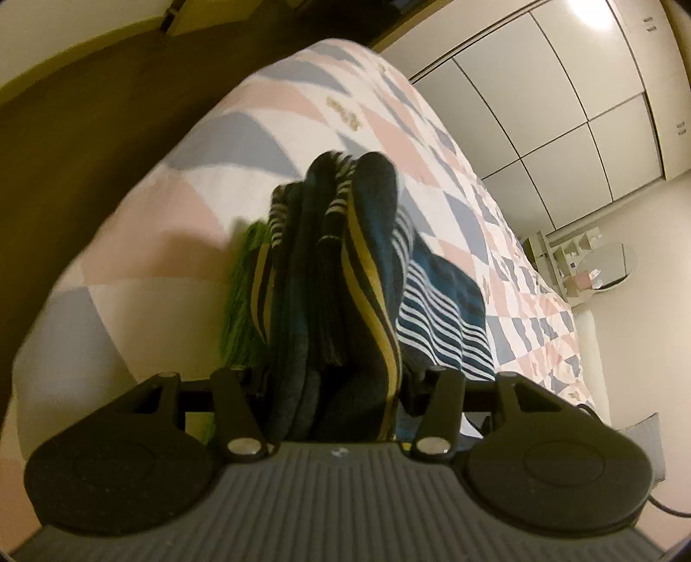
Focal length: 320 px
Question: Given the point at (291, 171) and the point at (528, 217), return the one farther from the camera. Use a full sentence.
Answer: Between the point at (291, 171) and the point at (528, 217), the one lying at greater depth is the point at (528, 217).

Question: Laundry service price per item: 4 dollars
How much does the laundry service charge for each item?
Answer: The laundry service charges 4 dollars per item.

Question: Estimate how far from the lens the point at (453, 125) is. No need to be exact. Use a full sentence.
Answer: The picture puts the point at (453, 125) at a depth of 191cm.

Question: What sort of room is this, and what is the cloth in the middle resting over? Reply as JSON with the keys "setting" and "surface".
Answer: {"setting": "bedroom", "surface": "bed with a triangle-patterned cover"}

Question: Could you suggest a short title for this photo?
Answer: Gripper Holding Striped Fabric

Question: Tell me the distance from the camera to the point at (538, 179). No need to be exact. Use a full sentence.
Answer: From the lens, the point at (538, 179) is about 205cm away.

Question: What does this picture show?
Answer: A black gripper holds a bunched-up dark fabric with white and yellow stripes above a bed covered in a pink, grey and white triangle pattern.

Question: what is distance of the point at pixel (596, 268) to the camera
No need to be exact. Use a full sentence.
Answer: Relative to the camera, the point at pixel (596, 268) sits at a depth of 194cm.

